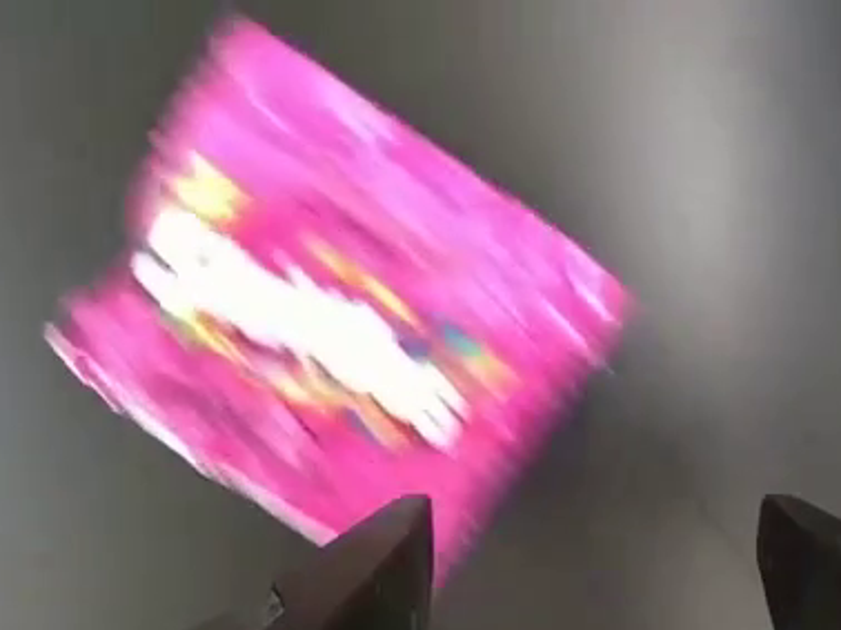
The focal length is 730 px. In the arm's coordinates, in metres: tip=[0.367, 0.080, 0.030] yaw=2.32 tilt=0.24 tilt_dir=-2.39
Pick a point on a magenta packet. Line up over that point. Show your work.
Magenta packet: at (345, 326)
Where the gripper would land: (583, 483)
Gap right in the picture ≈ -0.043 m
Gap up in the picture ≈ 0.030 m
Picture right, in the arm's axes = (cos(yaw), sin(yaw)) = (cos(2.32), sin(2.32)) = (-0.681, 0.732)
Picture up, in the arm's axes = (-sin(yaw), cos(yaw)) = (-0.732, -0.681)
Move = gap right × picture right + gap up × picture up = -0.043 × (-0.681, 0.732) + 0.030 × (-0.732, -0.681) = (0.007, -0.052) m
New position = tip + move = (0.367, 0.080) + (0.007, -0.052) = (0.374, 0.028) m
Length of the move = √(0.007² + (-0.052)²) = 0.052 m
Lined up before the move (within 0.02 m)? 0.052 ≥ 0.02, so no
